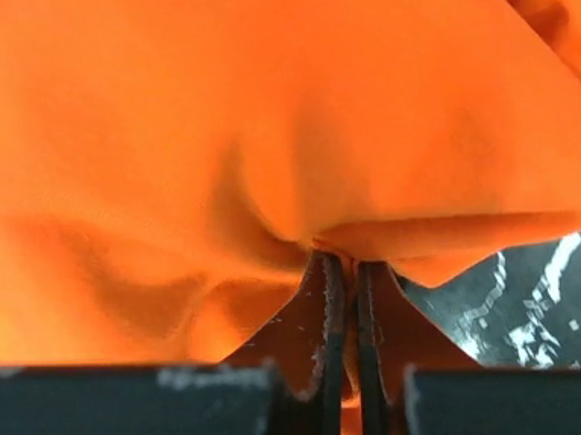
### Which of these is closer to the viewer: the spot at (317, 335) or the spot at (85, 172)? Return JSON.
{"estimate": "spot at (317, 335)"}

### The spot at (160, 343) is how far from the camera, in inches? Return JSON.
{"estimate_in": 6.2}

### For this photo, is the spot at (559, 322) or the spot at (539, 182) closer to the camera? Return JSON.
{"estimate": "spot at (539, 182)"}

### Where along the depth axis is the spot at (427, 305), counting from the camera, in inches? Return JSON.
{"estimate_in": 7.5}

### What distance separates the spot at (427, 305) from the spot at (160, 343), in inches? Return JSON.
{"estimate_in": 3.3}

